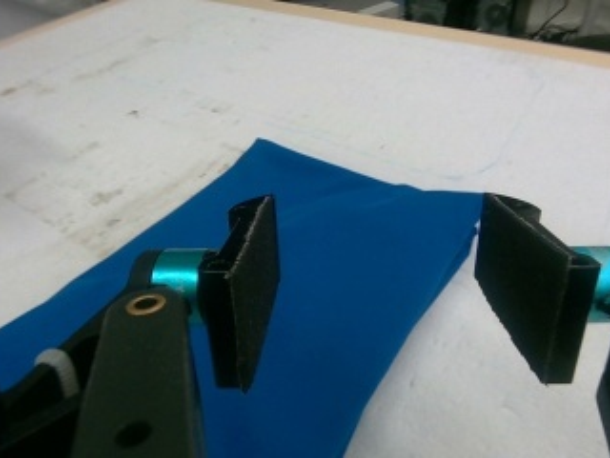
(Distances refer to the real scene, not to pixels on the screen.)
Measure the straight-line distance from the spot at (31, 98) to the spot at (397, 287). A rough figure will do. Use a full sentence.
The real-world distance between the spot at (31, 98) and the spot at (397, 287) is approximately 16 inches.
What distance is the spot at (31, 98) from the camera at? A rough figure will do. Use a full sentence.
The camera is separated from the spot at (31, 98) by 17 inches.
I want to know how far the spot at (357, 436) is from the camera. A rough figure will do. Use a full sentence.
In this image, the depth of the spot at (357, 436) is roughly 6 inches.
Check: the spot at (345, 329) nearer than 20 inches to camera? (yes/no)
yes
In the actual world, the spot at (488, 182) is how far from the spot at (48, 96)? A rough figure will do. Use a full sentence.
The actual distance between the spot at (488, 182) and the spot at (48, 96) is close to 16 inches.
